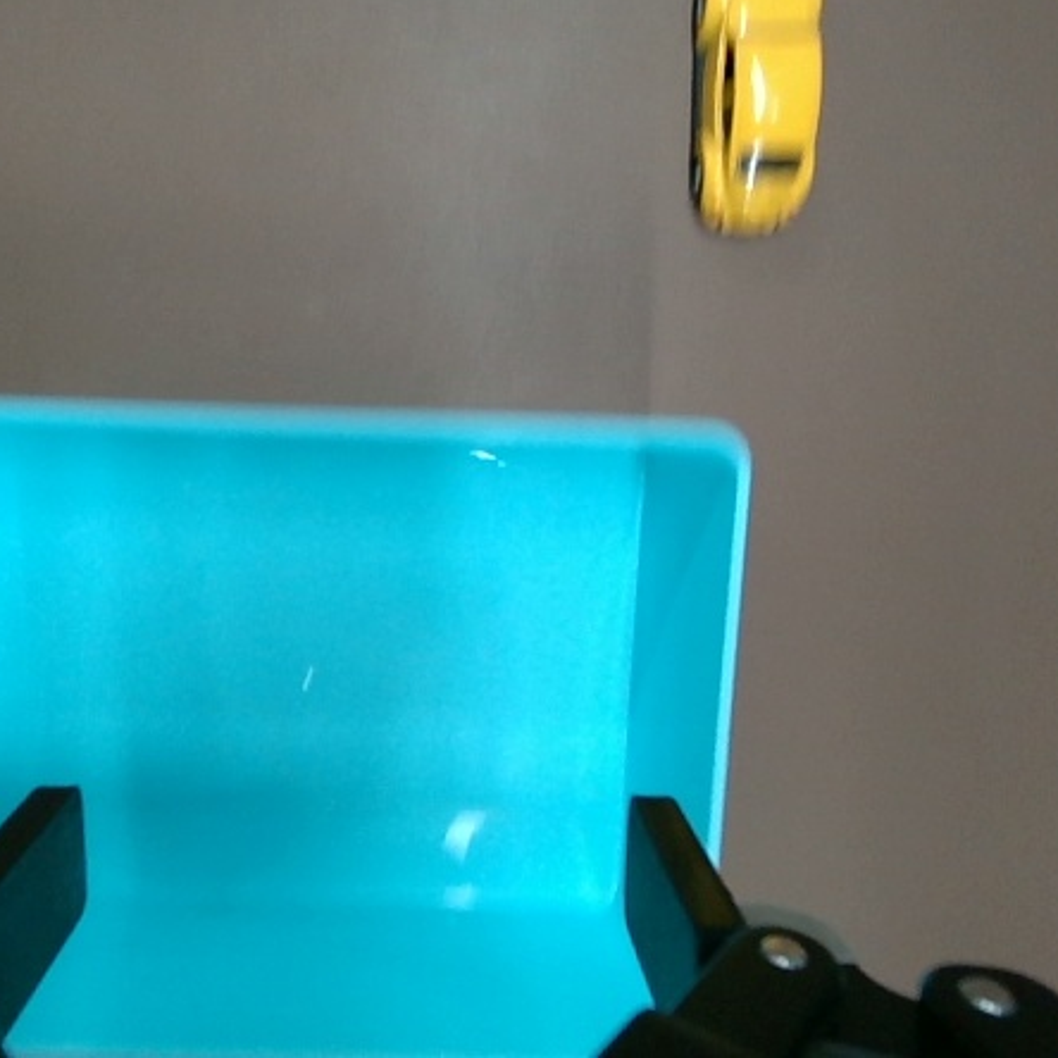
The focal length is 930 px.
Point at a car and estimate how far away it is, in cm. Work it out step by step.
Pixel: (761, 94)
Edges: (693, 89), (824, 91)
Size in the image = √((824 - 693)² + (91 - 89)²) = 131 px
Physical size ≈ 5.3 cm
Depth = focal length × physical size / size in the image = 930 × 5.3 / 131 = 37.6 cm
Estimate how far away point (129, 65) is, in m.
0.39
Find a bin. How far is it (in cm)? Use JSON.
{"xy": [277, 627], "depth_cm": 42.0}
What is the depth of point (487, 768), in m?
0.43
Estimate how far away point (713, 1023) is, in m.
0.09
